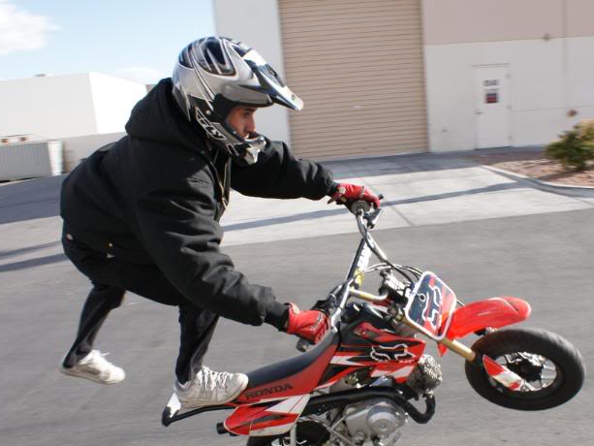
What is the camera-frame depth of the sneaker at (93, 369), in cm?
242.0
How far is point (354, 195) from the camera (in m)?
2.04
